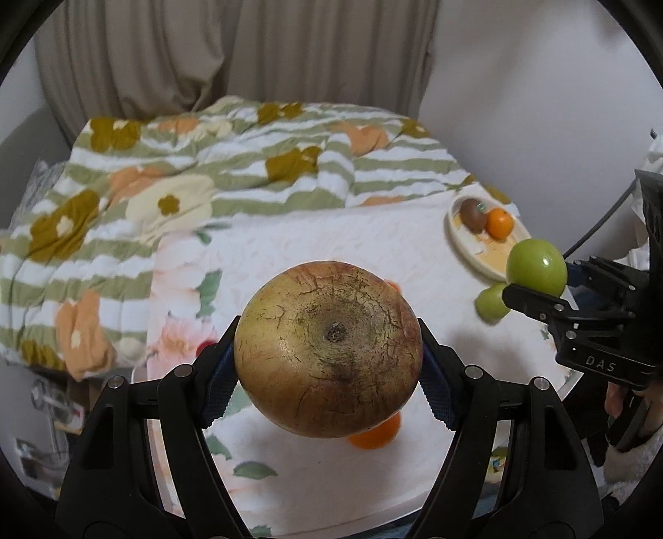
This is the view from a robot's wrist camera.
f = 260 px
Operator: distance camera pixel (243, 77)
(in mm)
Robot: 1021 mm.
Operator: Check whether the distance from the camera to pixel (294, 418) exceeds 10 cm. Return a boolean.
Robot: False
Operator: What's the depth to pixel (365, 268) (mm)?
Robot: 341 mm.
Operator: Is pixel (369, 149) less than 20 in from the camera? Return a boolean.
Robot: False
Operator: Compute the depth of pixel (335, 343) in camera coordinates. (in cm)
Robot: 7.3 cm.
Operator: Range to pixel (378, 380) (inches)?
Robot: 2.7 in.
